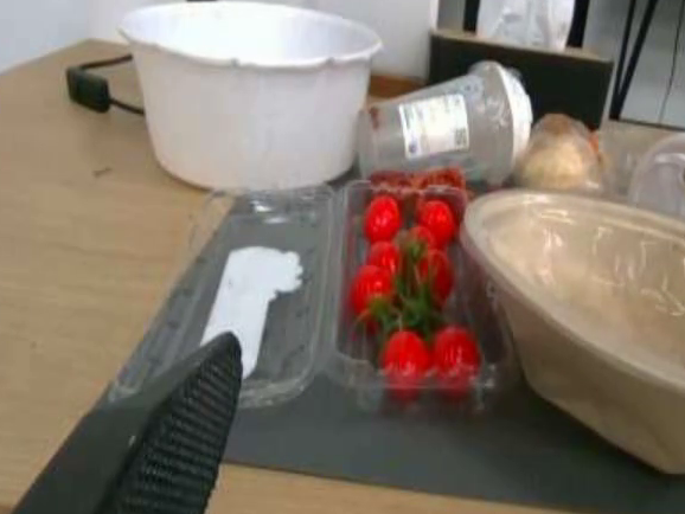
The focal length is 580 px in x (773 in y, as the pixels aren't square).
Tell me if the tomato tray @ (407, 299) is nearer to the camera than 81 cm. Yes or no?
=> yes
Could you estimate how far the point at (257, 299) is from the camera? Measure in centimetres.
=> 36.1 cm
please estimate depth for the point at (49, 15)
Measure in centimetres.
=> 87.5 cm
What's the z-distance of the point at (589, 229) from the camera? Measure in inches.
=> 13.2 in
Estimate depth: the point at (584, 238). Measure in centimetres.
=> 33.5 cm
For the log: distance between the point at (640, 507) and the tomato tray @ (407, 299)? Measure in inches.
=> 6.0 in
